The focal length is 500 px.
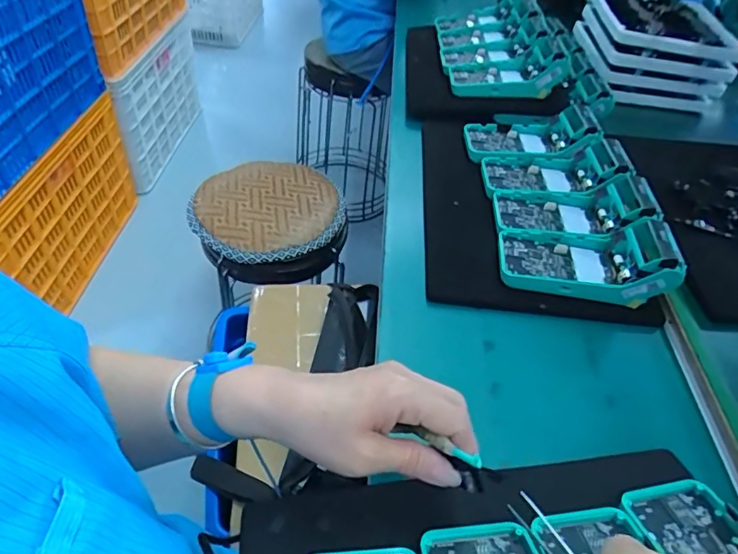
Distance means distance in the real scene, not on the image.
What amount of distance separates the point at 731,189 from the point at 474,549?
0.600 meters

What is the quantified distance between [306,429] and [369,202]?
1389 millimetres

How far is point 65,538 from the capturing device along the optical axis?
19.4cm

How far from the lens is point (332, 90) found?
140.7cm

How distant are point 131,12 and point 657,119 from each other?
135.6 centimetres

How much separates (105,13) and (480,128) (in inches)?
44.35

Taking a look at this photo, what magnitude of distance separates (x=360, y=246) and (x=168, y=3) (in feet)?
3.295

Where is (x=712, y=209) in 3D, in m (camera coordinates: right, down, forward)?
(0.427, -0.084, 0.618)

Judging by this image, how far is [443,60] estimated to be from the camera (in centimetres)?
83.2

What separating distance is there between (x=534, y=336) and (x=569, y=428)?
9.7cm

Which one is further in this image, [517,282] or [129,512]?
[517,282]

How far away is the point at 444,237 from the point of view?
1.904ft

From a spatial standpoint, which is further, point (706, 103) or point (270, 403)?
point (706, 103)

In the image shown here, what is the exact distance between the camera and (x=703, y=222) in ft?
1.977

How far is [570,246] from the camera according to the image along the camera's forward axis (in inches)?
22.06

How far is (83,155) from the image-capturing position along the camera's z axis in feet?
4.154

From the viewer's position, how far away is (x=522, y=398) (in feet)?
1.482

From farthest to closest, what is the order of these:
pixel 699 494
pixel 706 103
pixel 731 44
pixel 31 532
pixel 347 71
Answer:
pixel 347 71
pixel 706 103
pixel 731 44
pixel 699 494
pixel 31 532

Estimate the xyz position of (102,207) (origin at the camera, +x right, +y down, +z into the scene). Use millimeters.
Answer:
(-740, -193, 1382)

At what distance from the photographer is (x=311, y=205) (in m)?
0.943

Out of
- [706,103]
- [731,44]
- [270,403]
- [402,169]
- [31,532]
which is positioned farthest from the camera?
[706,103]

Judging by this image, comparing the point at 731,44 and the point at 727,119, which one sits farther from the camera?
the point at 727,119

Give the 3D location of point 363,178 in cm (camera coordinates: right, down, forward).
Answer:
(-1.9, -34.0, 171.4)
